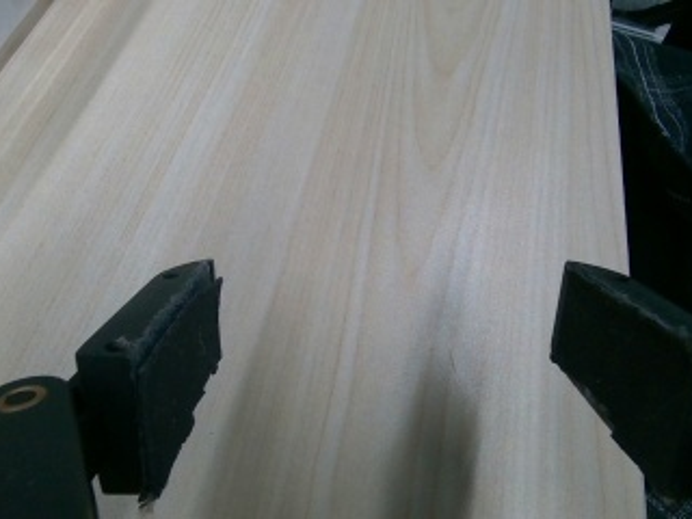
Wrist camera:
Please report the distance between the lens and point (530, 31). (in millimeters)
roughly 191 mm
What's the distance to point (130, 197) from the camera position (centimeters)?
roughly 13.7 cm
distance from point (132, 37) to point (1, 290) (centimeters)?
roughly 9.6 cm
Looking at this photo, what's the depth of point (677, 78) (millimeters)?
roughly 237 mm
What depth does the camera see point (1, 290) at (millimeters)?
roughly 121 mm
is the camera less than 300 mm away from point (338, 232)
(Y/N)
Y
